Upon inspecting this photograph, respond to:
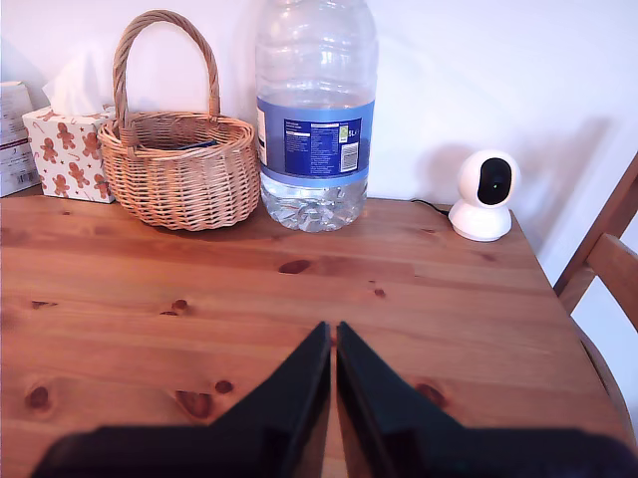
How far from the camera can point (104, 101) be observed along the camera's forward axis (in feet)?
2.410

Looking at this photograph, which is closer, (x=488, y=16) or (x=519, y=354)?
(x=519, y=354)

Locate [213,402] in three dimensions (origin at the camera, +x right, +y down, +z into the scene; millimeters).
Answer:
(-96, 139, 388)

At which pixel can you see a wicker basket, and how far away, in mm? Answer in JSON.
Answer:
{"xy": [180, 169], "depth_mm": 582}

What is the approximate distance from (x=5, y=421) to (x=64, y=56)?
0.576 m

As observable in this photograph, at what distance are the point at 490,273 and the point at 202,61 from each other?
0.518m

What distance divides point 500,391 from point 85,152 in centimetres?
64.1

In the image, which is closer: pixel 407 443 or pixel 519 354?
pixel 407 443

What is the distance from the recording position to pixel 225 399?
0.392 m

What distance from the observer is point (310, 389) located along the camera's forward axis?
0.298 ft

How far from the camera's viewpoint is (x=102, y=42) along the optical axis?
0.687m

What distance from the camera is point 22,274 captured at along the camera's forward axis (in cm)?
54.2

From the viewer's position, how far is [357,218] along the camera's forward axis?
0.706 m

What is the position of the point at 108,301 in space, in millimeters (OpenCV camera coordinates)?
(-242, 67, 504)

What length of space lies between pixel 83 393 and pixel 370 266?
0.347 meters

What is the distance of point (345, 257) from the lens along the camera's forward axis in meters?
0.606

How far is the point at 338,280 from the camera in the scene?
1.830 ft
